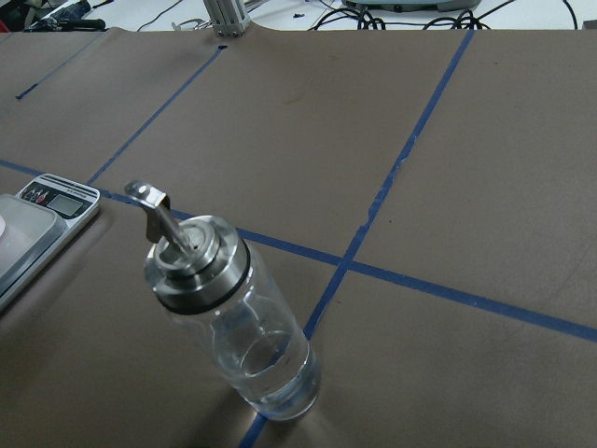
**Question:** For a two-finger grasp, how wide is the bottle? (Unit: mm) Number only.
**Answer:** 55

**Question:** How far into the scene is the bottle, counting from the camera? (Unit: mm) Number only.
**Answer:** 206

